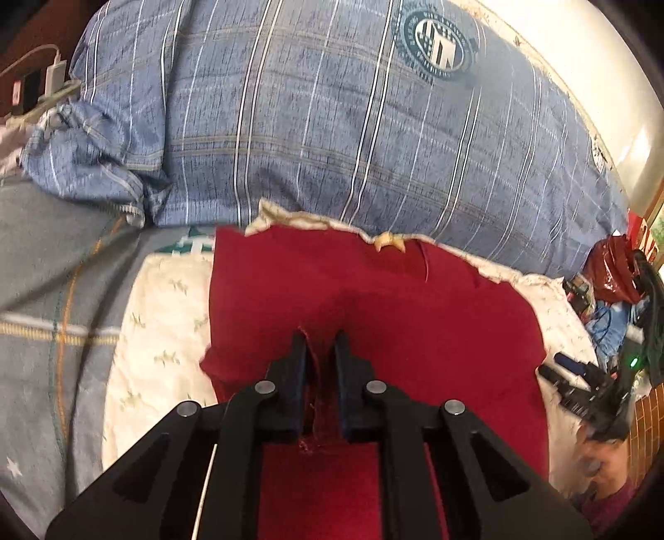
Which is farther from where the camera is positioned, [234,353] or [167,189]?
[167,189]

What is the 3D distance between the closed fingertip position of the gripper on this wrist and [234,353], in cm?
7.3

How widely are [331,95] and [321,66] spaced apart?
4.1 centimetres

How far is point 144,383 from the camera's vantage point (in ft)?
0.498

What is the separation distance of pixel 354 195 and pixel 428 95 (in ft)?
0.591

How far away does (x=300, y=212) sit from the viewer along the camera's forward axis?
314 millimetres

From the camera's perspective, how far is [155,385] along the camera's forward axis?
0.502ft

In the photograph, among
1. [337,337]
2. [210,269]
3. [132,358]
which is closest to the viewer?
[337,337]

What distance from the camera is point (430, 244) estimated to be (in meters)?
0.339

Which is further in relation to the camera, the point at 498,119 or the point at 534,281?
the point at 534,281

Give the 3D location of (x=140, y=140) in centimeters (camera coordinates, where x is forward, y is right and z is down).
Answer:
(22.0, -21.8, -15.9)

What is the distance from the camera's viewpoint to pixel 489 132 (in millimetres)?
288

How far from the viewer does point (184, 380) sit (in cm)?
16.1

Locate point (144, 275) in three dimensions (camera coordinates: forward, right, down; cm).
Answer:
(22.3, -18.5, 0.4)

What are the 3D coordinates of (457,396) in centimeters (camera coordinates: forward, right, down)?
(13.9, 9.3, 8.4)

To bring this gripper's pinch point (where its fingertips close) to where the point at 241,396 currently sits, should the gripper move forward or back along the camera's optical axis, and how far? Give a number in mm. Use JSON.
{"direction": "back", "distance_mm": 60}

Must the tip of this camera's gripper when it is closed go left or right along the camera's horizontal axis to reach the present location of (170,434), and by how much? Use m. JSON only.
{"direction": "left", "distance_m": 0.043}

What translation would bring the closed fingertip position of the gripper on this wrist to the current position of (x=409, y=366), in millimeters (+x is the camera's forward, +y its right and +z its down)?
(14, 56, 24)

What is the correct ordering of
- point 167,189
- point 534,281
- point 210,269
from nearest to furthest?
point 210,269, point 167,189, point 534,281

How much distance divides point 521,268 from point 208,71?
0.652 metres

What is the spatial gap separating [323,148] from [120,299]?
0.283 m

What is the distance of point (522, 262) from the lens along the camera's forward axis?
0.412 meters

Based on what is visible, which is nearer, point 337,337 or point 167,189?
point 337,337

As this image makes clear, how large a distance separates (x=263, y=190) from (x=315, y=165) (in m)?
0.071

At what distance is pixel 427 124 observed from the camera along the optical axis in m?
0.281

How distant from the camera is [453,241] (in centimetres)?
37.6

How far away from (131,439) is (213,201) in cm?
28.7
